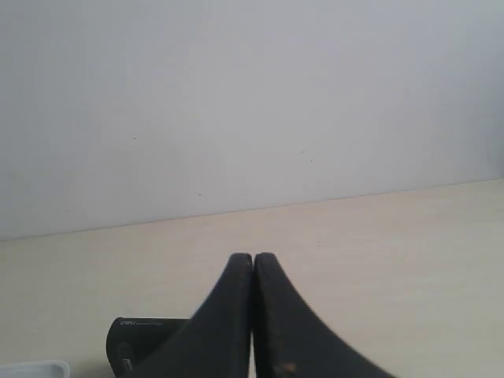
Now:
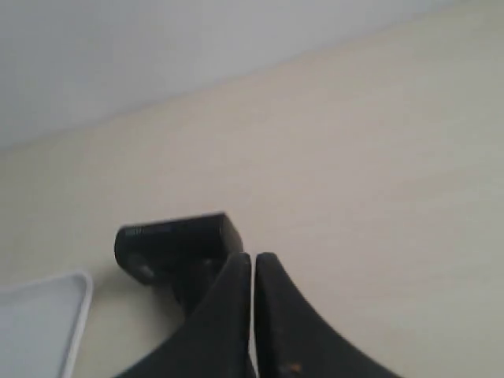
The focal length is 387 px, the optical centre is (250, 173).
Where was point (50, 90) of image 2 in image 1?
[81, 195]
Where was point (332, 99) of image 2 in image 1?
[319, 247]
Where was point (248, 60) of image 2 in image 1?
[253, 202]
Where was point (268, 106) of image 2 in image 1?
[264, 243]
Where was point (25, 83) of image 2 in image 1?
[62, 185]
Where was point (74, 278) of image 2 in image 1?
[52, 367]
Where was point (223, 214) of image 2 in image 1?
hidden
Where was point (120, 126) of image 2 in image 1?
[128, 237]
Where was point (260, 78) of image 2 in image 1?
[260, 219]
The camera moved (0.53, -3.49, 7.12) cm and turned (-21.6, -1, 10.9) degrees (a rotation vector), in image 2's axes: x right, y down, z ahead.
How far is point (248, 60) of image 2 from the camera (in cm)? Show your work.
Match in image 1: (253, 202)
Lens distortion: small
With the camera's turn undone = (253, 202) rotated by (21.6, 1, -10.9) degrees = (251, 51)
Parallax in y = 51 - 60 = -9 px, too small to triangulate
Depth by eye ≈ 57.5 cm
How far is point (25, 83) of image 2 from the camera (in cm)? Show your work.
Match in image 1: (62, 185)
Lens distortion: small
With the camera's turn undone = (62, 185) rotated by (21.6, 1, -10.9) degrees = (54, 72)
Parallax in x = 54 - 25 = 29 px
Pixels from centre = 54 - 250 = -196 px
Depth = (focal length × move right - pixels from centre × move ahead) / parallax = (387 × 0.53 - (-196) × 7.12) / 29 = (205.11 - (-1395.52)) / 29 = 1600.63 / 29 = 55.2 cm
